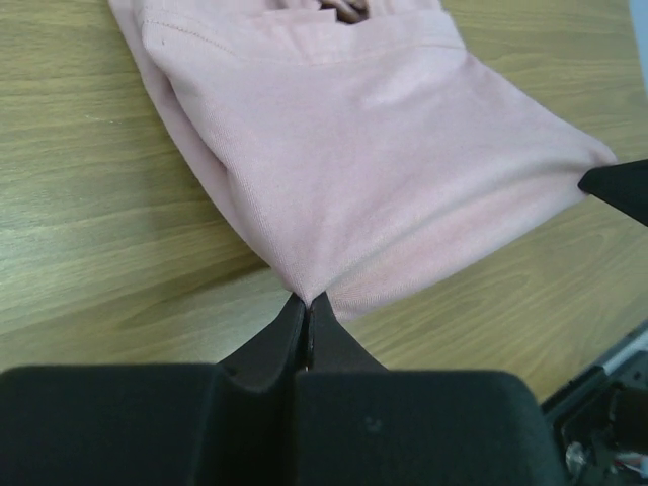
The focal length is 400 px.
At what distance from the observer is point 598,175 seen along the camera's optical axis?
9.33 inches

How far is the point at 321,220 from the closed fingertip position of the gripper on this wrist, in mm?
31

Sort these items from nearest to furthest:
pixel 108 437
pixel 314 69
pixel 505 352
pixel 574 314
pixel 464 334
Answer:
1. pixel 108 437
2. pixel 314 69
3. pixel 464 334
4. pixel 505 352
5. pixel 574 314

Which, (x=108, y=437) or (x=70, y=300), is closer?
(x=108, y=437)

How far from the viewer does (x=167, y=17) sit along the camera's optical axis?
0.187 meters

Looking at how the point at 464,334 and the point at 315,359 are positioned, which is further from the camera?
the point at 464,334

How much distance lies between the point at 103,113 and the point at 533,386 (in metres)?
0.387

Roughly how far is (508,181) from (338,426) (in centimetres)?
21.1

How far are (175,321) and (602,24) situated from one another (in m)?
0.594

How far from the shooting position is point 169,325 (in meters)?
0.203

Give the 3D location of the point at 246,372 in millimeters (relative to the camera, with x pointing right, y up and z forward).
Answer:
(-15, -23, 74)

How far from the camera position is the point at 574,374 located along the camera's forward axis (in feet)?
1.279

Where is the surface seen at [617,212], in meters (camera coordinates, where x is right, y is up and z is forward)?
(0.343, 0.042, 0.463)

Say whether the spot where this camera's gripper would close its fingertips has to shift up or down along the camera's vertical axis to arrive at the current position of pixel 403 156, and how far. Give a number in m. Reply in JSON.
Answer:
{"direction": "up", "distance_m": 0.065}

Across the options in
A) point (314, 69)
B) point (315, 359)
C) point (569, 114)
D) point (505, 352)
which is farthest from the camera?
point (569, 114)

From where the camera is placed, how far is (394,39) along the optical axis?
0.262 metres

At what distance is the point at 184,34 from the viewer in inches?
7.47

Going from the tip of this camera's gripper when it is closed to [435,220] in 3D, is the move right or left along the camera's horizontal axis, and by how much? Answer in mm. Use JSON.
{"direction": "right", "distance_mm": 57}

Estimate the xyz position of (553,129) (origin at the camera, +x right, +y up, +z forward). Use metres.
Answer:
(0.141, 0.074, 0.245)

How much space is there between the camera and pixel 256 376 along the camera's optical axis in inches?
2.80

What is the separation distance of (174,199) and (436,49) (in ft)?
0.670

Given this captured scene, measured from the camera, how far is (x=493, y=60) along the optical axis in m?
0.364

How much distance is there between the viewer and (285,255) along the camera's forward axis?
0.142 m

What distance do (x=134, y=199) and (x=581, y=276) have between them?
42.5 cm

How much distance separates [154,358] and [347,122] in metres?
0.158

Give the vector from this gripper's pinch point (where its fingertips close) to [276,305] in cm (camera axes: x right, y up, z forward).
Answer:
(-2.3, -1.5, 8.5)

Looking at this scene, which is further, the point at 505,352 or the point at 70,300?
the point at 505,352
